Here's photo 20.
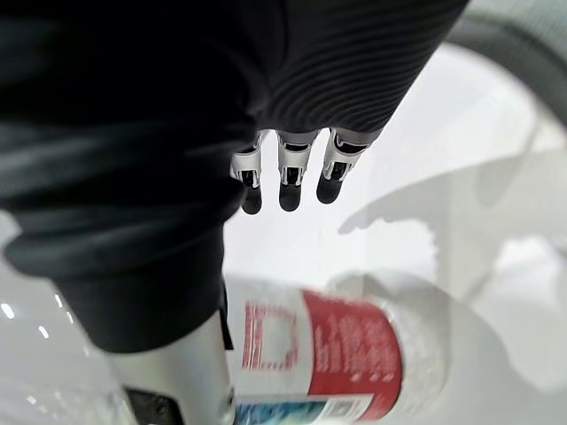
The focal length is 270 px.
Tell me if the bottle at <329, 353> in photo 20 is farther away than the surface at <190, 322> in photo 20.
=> yep
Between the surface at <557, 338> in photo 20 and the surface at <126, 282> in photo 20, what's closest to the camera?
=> surface at <126, 282> in photo 20
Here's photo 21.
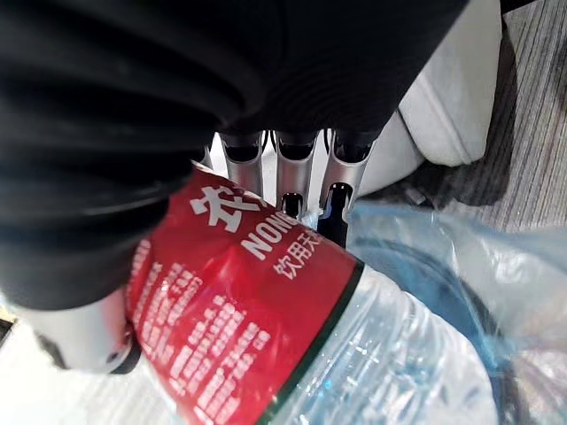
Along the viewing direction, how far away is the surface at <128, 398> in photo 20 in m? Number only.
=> 0.070
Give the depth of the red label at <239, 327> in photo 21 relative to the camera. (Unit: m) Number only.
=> 0.077
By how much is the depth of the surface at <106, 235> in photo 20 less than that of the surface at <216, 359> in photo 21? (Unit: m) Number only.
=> 0.027
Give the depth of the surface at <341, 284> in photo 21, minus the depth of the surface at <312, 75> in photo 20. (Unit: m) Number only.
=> 0.029
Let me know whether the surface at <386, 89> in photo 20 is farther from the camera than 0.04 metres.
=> yep
